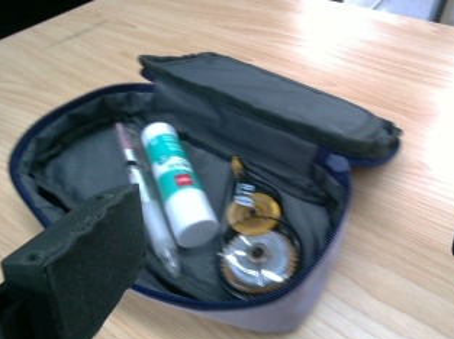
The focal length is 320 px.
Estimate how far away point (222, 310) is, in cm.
14.0
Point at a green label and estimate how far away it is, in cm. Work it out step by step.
Location: (176, 176)
Edges: (152, 171), (186, 158)
Size in pixels = √((186 − 152)² + (171 − 158)²) = 36 px
Physical size ≈ 2.3 cm
Depth = focal length × physical size / size in pixels = 320 × 2.3 / 36 = 20.4 cm
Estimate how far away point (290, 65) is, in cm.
33.2
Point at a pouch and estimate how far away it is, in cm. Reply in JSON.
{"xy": [241, 112], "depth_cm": 21.6}
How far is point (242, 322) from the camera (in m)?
0.155
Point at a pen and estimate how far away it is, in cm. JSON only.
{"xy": [155, 223], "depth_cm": 18.9}
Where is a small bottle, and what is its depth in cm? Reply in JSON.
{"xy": [190, 213], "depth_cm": 17.9}
